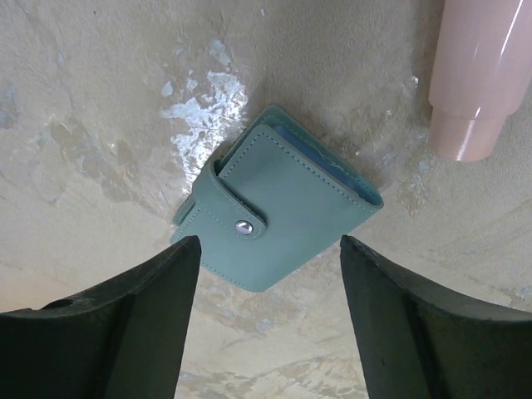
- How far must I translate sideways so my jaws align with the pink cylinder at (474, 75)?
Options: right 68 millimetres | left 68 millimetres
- right 68 millimetres
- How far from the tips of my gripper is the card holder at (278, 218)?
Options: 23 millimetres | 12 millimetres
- 23 millimetres
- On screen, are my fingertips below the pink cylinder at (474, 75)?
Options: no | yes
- yes
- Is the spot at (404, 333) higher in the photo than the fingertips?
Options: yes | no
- no
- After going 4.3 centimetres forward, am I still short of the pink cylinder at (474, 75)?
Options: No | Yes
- No
